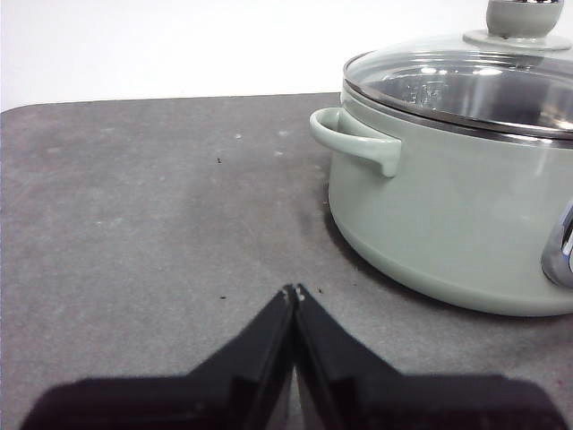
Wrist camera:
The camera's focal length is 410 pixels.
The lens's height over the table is 211 mm.
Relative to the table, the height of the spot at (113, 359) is 0 mm.
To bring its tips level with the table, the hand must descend 118 mm.
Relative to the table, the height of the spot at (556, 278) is 56 mm.
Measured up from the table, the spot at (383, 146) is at 118 mm.
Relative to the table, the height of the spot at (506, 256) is 67 mm.
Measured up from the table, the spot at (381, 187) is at 87 mm.
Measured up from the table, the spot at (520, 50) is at 164 mm.
